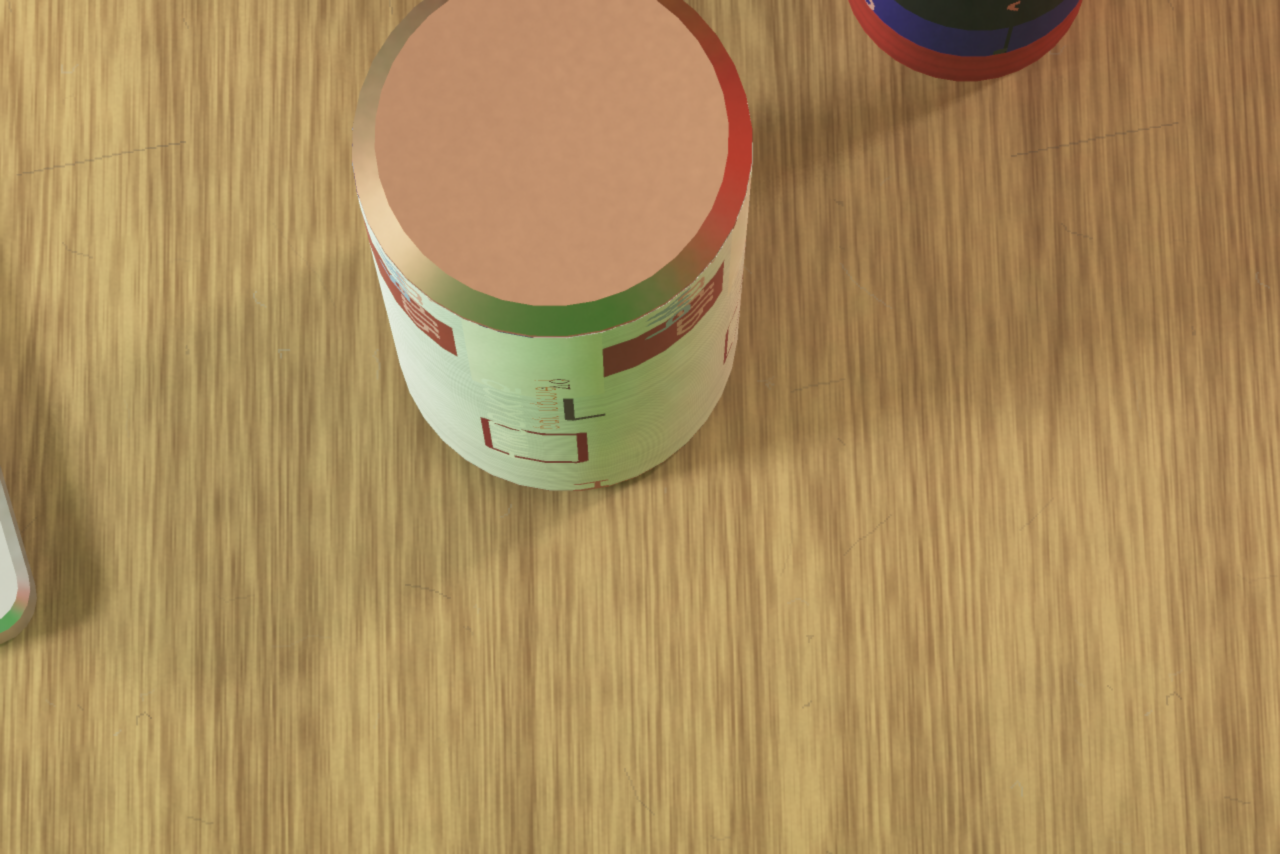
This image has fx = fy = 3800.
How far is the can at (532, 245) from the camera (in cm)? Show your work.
Actual size ≈ 6.4 cm
Endpoints: (370, 245), (744, 245)
Size in pixels = 744 − 370 = 374 px
Depth = focal length × actual size / size in pixels = 3800 × 6.4 / 374 = 65.0 cm
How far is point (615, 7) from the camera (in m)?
0.63
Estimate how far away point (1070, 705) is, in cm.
72.1
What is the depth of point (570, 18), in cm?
62.5
